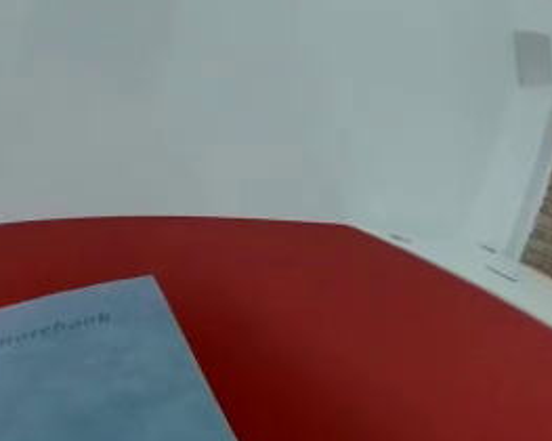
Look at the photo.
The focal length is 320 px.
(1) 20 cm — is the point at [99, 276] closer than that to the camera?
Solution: no
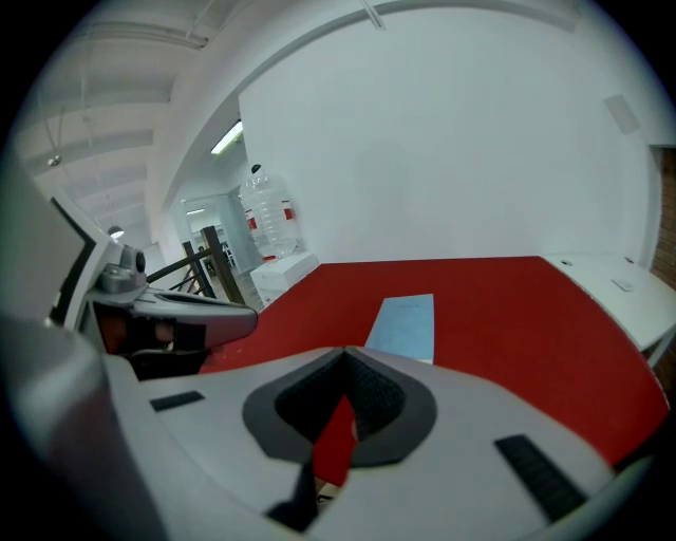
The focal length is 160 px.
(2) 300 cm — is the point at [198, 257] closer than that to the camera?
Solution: yes
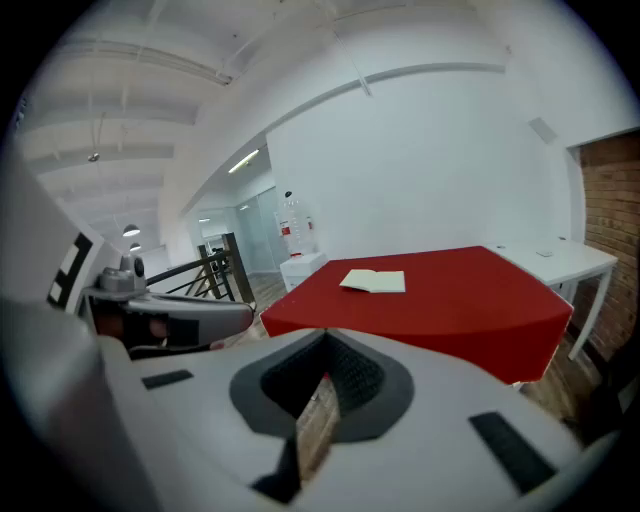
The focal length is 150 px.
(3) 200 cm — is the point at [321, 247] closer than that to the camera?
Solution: yes
